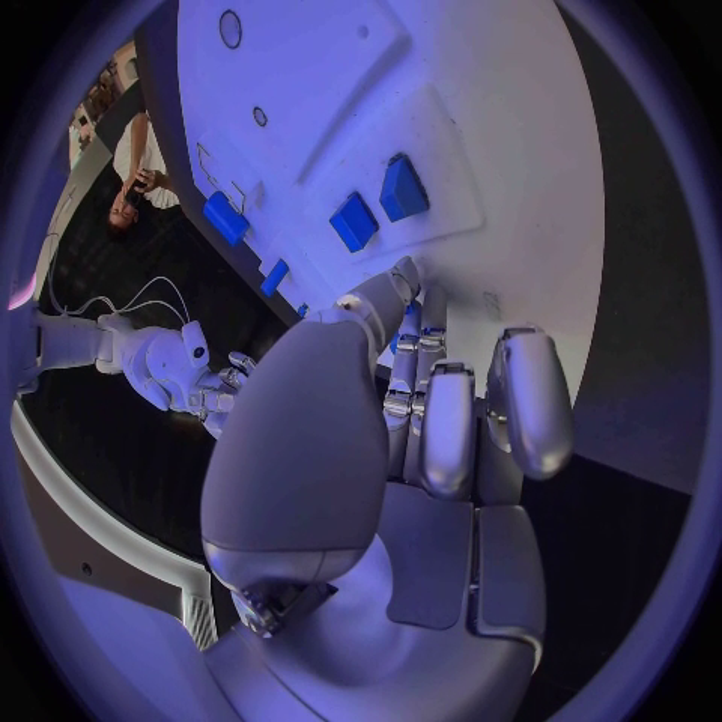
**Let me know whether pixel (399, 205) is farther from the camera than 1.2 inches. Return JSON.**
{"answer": true}

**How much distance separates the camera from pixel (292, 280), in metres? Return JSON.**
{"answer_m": 0.251}

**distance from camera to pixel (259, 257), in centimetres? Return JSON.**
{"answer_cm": 30.5}

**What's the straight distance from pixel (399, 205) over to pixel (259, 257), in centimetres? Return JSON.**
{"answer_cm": 31.6}

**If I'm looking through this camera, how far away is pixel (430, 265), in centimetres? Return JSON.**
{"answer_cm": 11.7}

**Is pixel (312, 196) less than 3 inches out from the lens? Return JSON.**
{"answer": false}

